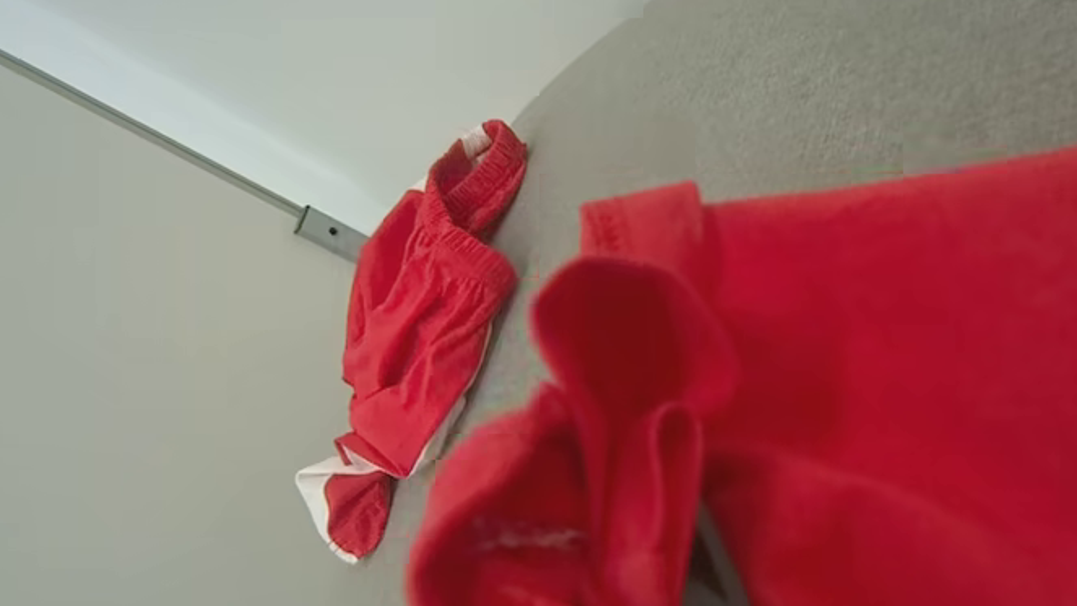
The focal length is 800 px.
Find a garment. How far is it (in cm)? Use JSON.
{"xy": [429, 294], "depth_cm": 37.7}
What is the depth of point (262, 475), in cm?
100.2
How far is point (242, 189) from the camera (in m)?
1.019
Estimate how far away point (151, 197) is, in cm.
95.0
